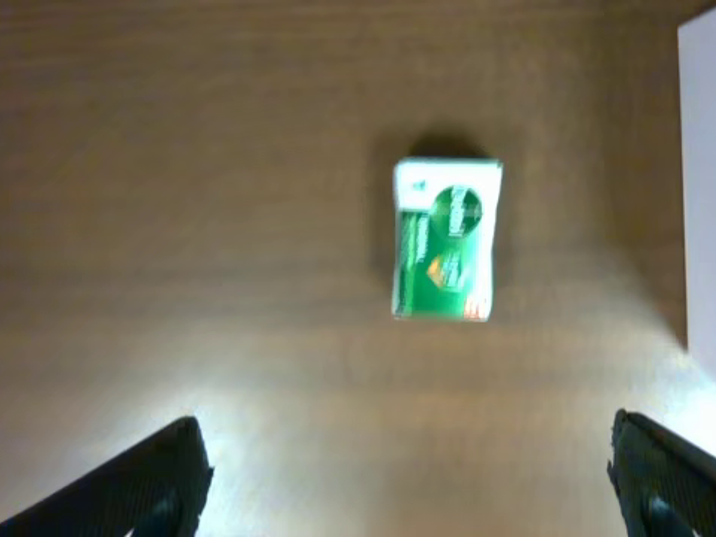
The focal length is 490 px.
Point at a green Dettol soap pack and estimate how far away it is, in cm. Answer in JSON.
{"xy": [445, 187], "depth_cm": 25.8}
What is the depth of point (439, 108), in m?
0.28
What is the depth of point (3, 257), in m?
0.33
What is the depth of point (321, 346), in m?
0.32
